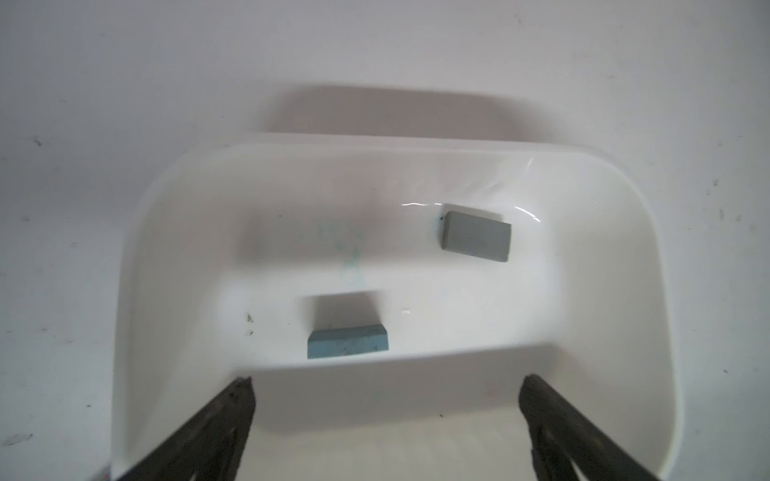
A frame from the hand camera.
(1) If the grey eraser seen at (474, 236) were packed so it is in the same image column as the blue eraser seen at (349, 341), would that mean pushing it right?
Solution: no
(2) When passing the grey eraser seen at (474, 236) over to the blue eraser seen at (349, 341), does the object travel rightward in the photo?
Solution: no
